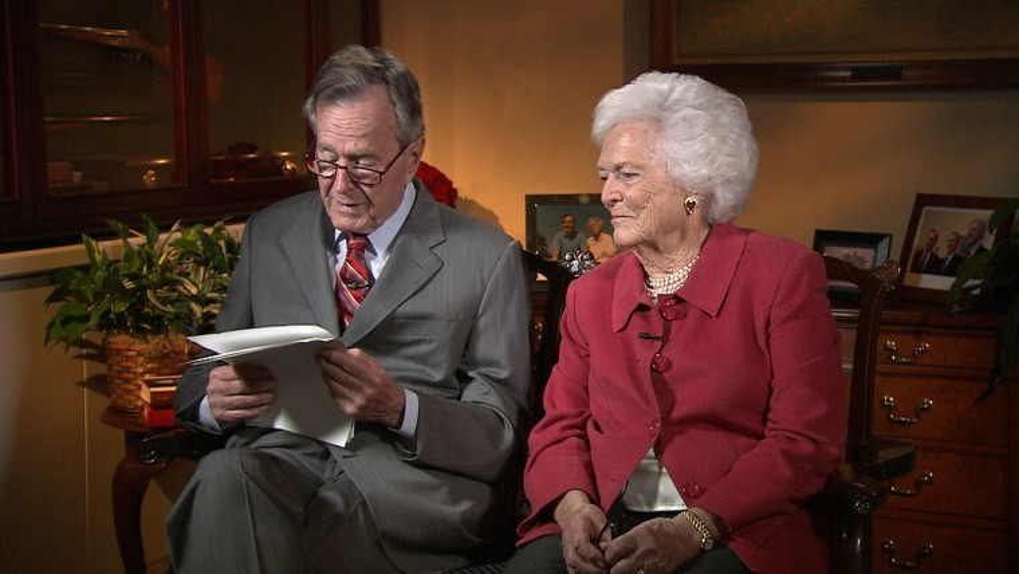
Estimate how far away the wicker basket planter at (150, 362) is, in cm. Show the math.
Endpoints: (105, 354), (192, 354)
True size ≈ 19.1 cm
Size in pixels = 192 - 105 = 87 px
Focal length ≈ 1200 px
Distance from the camera = focal length · true size / size in pixels = 1200 · 19.1 / 87 = 263.4 cm
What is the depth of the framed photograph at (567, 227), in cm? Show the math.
Endpoints: (525, 228), (612, 228)
True size ≈ 25.9 cm
Size in pixels = 612 - 525 = 87 px
Distance from the camera = focal length · true size / size in pixels = 1200 · 25.9 / 87 = 357.2 cm
